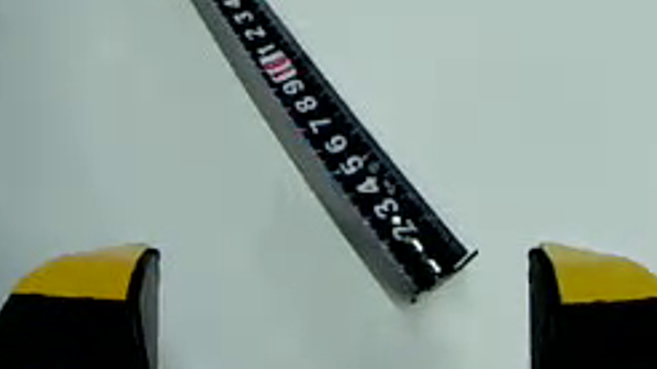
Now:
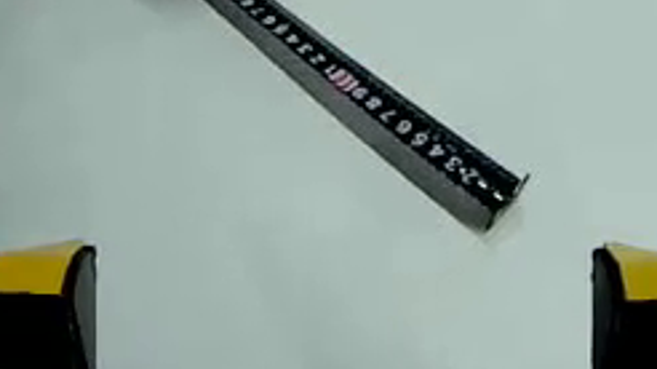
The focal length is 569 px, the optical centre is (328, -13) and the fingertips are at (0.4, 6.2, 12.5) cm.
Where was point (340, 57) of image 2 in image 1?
[282, 34]
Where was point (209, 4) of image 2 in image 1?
out of view
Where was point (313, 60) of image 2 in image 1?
[249, 34]
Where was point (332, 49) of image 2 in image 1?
[275, 22]
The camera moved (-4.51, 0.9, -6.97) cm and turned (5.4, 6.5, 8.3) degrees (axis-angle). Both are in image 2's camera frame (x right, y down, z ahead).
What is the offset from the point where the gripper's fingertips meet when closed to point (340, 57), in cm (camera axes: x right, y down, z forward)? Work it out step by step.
In image 1: (282, 34)
Lens distortion: small
With the camera's turn undone = (282, 34) rotated by (-5.4, -6.5, -8.3) degrees = (227, 101)
Shift in x = 227 - 340 = -113 px
Pixels from centre = 227 - 328 = -101 px
Depth = (focal length * move right - pixels from centre * move ahead) / shift = (569 * (-4.51) - (-101) * (-6.97)) / (-113) = (-2566.19 - 703.97) / (-113) = -3270.16 / (-113) = 28.9 cm
Right of the camera = (x - centre x) * depth / focal length = (340 - 328) * 28.9 / 569 = 0.6 cm
Down from the camera = (y - centre y) * depth / focal length = (57 - (-13)) * 28.9 / 569 = 3.6 cm
From the fingertips = (right, down, depth) - fingertips = (0.6, 3.6, 28.9) - (0.4, 6.2, 12.5) = (0.2, -2.6, 16.4) cm
Between the fingers? no
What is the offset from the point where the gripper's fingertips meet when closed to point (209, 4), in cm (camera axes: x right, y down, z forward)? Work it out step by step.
In image 1: out of view, so can't triangulate
Depth by eye ~ 33.6 cm
Right of the camera = (x - centre x) * depth / focal length = (209 - 328) * 33.6 / 569 = -7.0 cm
Down from the camera = (y - centre y) * depth / focal length = (4 - (-13)) * 33.6 / 569 = 1.0 cm
From the fingertips = (right, down, depth) - fingertips = (-7.0, 1.0, 33.6) - (0.4, 6.2, 12.5) = (-7.4, -5.2, 21.1) cm
Between the fingers? no
